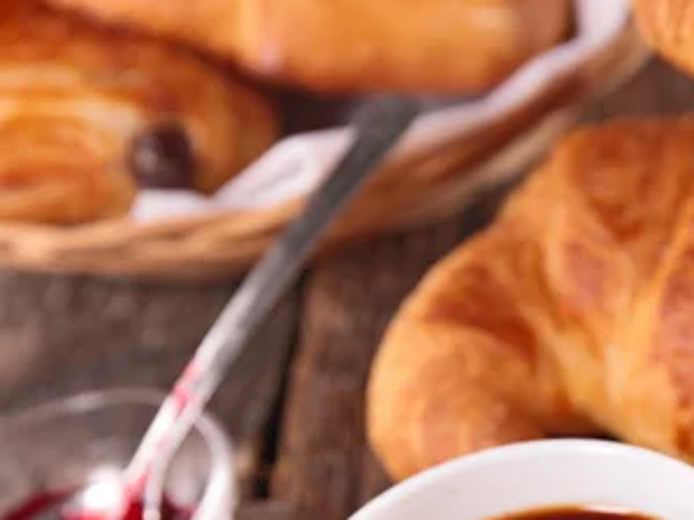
The spot at pixel (363, 272) appears at a camera distance of 67.4 cm.
distance from the spoon handle at pixel (270, 282) to the spot at pixel (100, 198) is roughly 6.7 cm
The camera is separated from the spoon handle at pixel (270, 282) by 59.9 cm.
The real-world distance between the spot at pixel (363, 272) and the spot at pixel (82, 184) is approximately 8.0 cm.
In this image, the depth of the spot at pixel (100, 198) is roughly 64.2 cm.
The spot at pixel (82, 184) sits 63.6 cm from the camera.
Seen from the camera, the spot at pixel (182, 172) lies at a depth of 64.6 cm.
